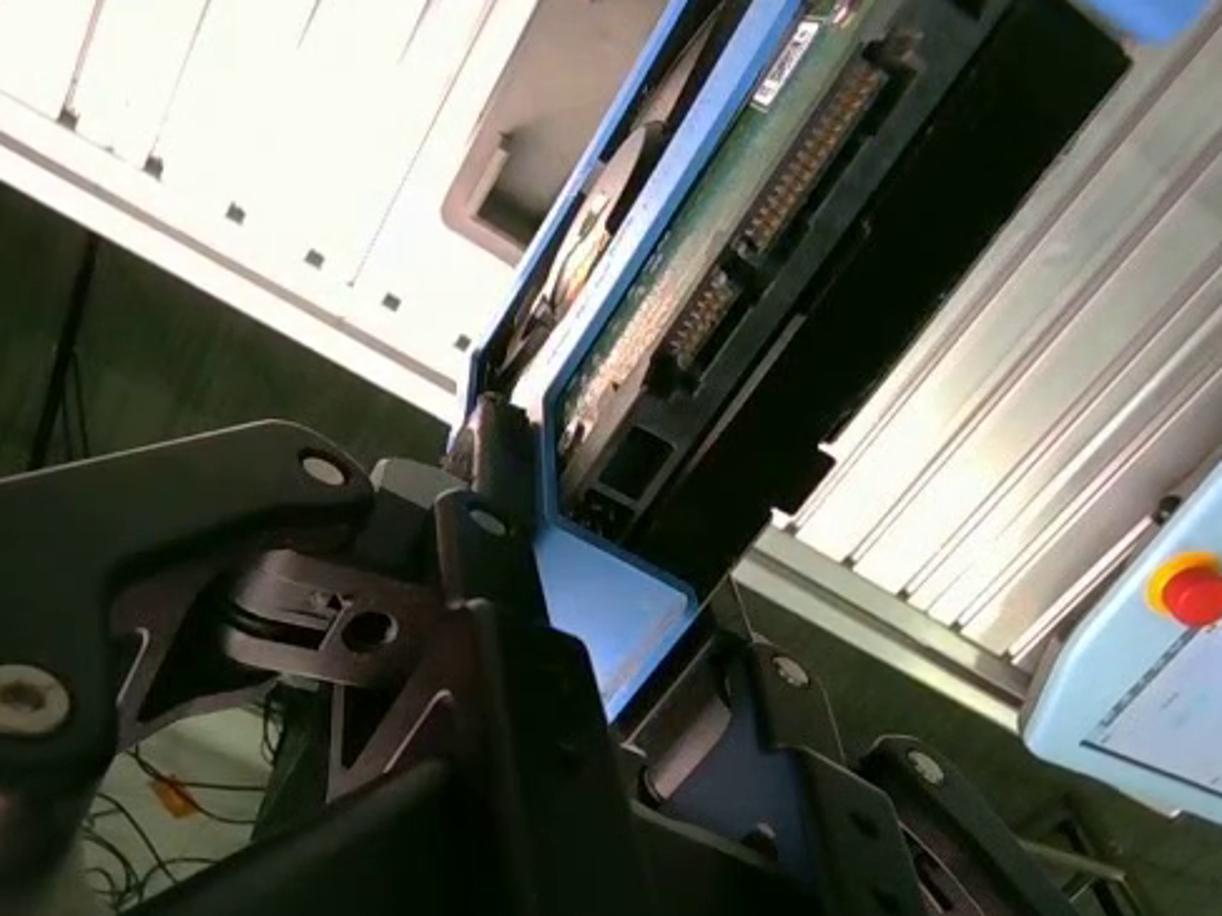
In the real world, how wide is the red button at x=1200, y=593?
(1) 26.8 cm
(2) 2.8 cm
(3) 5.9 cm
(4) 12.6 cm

2

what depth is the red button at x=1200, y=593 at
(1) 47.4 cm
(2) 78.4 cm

1

